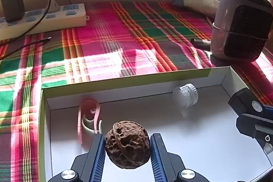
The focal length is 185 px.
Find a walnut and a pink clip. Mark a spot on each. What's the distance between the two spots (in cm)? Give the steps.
Walnut: at (127, 149), depth ≈ 10.3 cm
Pink clip: at (89, 116), depth ≈ 17.9 cm
Gap in the image plane ≈ 3.8 cm
Depth gap = 17.9 − 10.3 = 7.6 cm
Total distance = √(gap in the image plane² + depth gap²) = √(3.8² + 7.6²) = 8.5 cm
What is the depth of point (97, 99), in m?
0.20
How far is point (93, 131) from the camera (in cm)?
16.8
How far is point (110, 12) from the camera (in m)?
0.40
